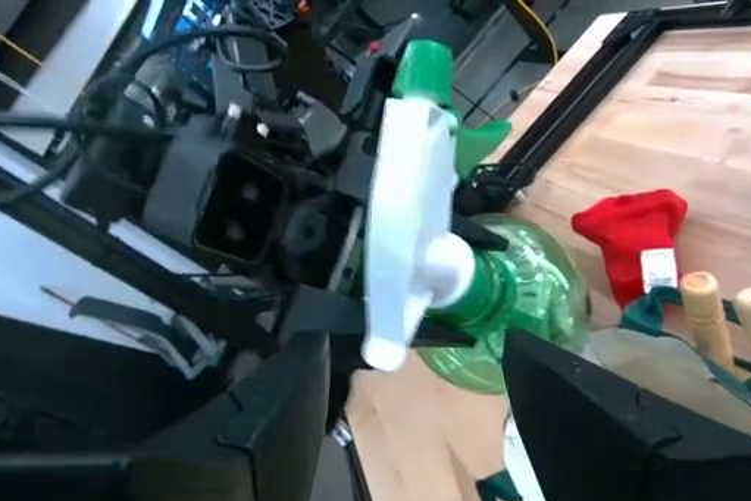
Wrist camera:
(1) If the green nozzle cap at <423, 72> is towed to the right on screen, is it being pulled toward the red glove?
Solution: yes
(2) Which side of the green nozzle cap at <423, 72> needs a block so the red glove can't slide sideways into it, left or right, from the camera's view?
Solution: right
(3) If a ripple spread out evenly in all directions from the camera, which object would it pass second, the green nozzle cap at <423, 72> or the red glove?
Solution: the red glove
